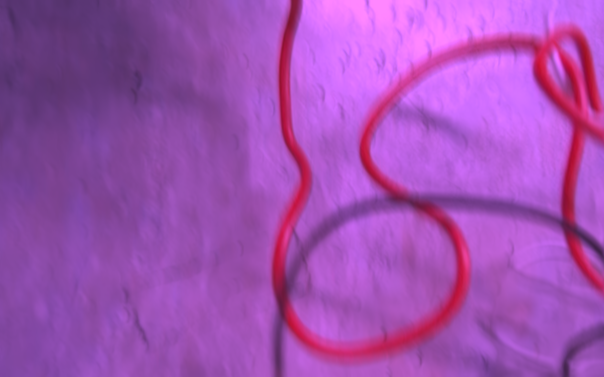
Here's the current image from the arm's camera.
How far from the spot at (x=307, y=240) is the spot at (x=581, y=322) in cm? About 10.7 centimetres.
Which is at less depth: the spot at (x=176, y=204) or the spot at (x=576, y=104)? The spot at (x=176, y=204).
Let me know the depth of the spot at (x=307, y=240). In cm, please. About 15.0 centimetres.
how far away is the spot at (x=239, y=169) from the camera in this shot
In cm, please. About 14.5 centimetres.
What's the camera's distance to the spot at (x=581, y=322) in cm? About 17.1 centimetres.
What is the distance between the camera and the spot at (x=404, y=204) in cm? About 15.6 centimetres.
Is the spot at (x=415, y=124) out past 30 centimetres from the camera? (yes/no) No.
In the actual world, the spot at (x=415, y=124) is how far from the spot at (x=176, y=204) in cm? About 8.3 centimetres.
